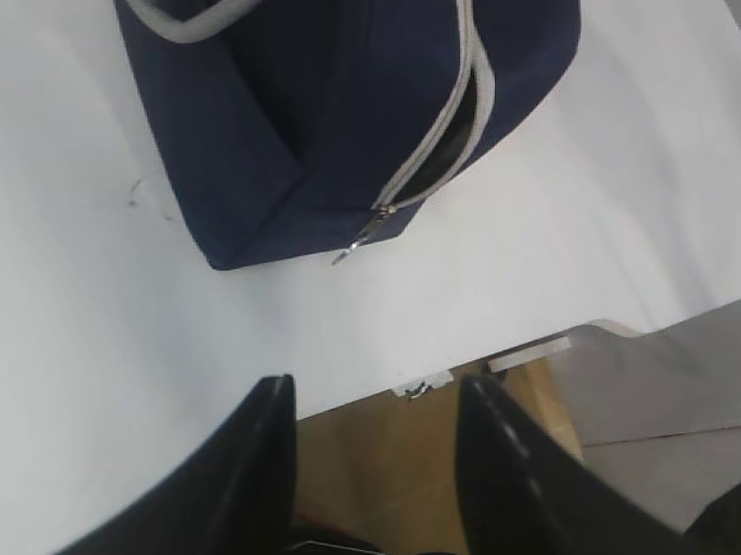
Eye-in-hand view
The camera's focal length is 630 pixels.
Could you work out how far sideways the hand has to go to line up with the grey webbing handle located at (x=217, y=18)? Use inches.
left: 2.8
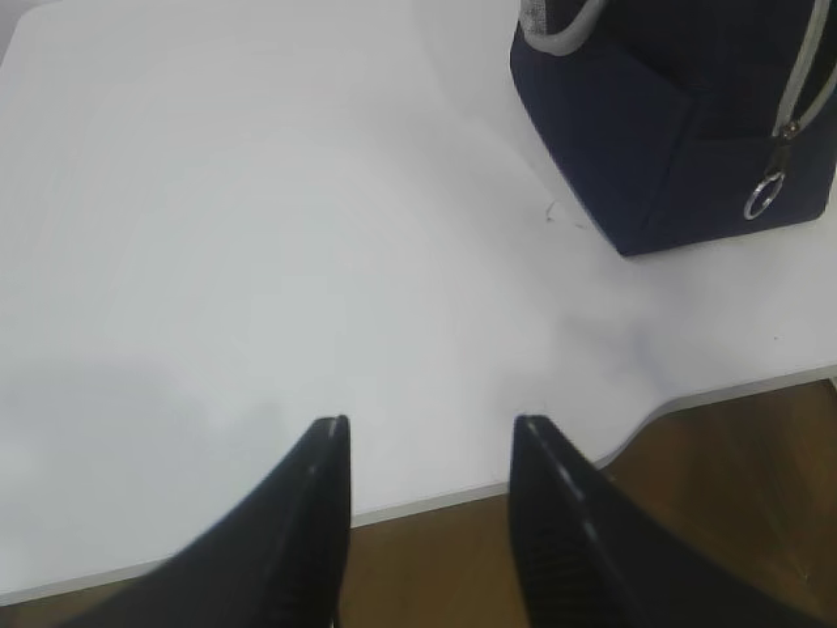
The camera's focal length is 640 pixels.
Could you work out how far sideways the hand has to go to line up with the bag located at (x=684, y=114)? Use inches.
right: 5.0
